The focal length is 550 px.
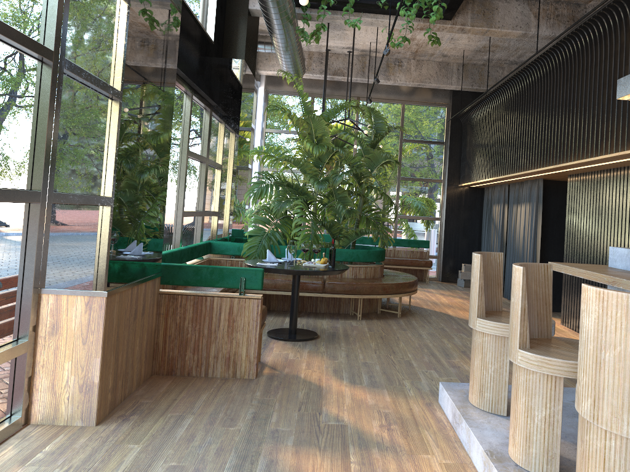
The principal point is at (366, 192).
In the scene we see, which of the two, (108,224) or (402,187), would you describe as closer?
(108,224)

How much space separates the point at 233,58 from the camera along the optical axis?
7.27m

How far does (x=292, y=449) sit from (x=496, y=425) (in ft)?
3.86

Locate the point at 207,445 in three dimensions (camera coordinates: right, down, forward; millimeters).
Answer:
(-875, 1396, 3004)

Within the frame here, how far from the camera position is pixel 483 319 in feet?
11.3

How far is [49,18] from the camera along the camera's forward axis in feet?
10.4

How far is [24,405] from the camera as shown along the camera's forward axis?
3094 millimetres

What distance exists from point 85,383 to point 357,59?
8604 mm

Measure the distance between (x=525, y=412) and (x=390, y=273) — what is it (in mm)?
5354

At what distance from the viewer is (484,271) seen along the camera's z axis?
3754 mm

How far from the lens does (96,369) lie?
3.18 metres

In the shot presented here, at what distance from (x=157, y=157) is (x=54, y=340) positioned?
55.2 inches

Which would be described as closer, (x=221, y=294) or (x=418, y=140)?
(x=221, y=294)

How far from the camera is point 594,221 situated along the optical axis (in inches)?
261

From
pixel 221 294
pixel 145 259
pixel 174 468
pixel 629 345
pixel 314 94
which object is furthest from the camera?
pixel 314 94

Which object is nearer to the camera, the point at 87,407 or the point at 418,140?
the point at 87,407

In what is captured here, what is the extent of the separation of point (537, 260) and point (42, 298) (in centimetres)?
671

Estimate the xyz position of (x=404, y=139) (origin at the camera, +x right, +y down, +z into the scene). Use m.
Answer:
(0.79, -1.12, 11.62)

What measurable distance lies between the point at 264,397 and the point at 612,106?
4.17m

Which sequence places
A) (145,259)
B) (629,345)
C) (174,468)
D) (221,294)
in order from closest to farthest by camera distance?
(629,345) → (174,468) → (145,259) → (221,294)

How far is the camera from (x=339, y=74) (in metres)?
10.8

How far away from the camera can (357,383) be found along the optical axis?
4.26 meters

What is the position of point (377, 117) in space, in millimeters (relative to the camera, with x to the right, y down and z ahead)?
(152, -1111, 8118)
